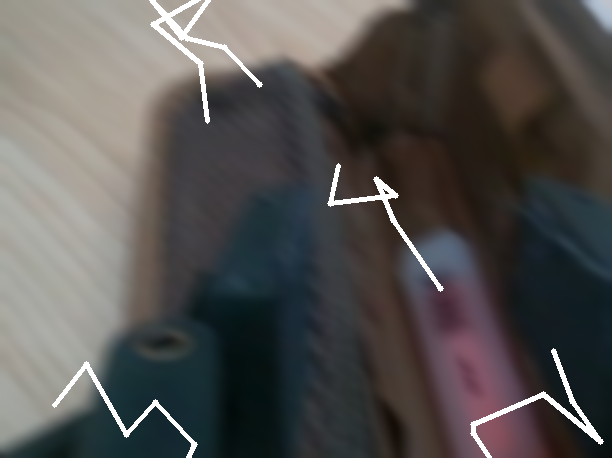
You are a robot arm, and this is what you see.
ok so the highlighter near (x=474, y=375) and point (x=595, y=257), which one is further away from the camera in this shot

the highlighter near (x=474, y=375)

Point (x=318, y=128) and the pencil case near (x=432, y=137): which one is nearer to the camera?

point (x=318, y=128)

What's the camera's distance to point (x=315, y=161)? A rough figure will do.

19 cm

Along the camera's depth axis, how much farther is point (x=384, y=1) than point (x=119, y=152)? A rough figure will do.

8 cm

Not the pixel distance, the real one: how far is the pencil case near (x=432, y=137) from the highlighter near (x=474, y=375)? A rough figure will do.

10 cm

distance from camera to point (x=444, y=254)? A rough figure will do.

21 cm

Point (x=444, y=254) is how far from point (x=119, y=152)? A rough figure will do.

14 cm

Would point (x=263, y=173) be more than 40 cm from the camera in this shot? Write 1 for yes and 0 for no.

0

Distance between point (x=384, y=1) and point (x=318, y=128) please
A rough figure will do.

18 cm

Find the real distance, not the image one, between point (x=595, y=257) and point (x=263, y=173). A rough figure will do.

13 cm

